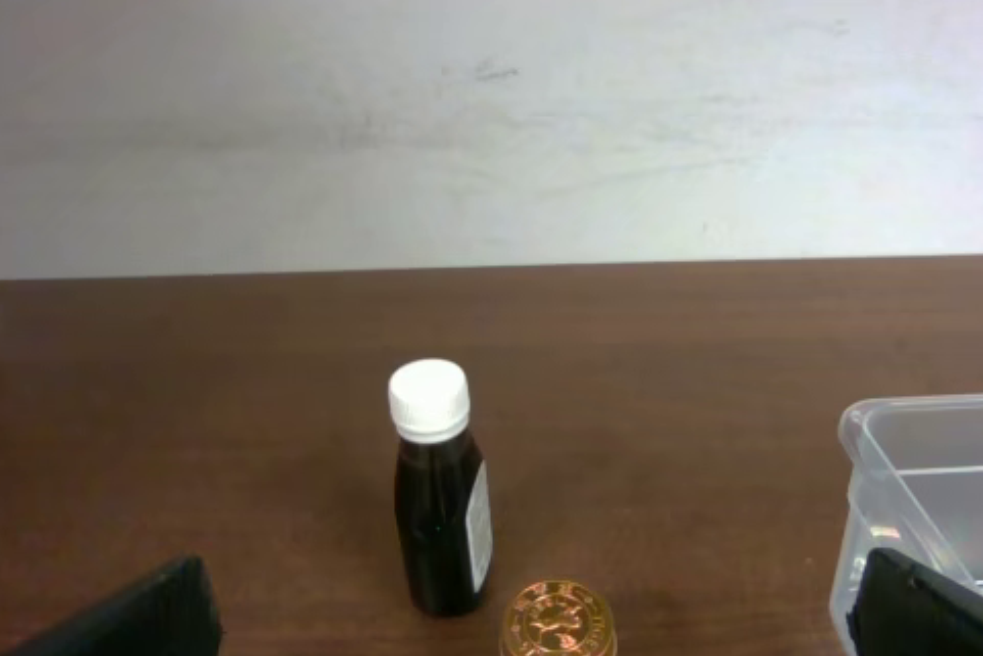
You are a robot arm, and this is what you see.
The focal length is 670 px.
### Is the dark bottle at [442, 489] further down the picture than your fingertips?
No

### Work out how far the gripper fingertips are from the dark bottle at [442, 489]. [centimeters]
Roughly 16.8 cm

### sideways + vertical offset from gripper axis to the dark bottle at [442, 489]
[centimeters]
3.8 cm left, then 8.8 cm down

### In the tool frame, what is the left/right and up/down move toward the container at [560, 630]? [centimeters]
0.8 cm right, then 11.2 cm down

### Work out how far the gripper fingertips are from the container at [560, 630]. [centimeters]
Roughly 14.4 cm

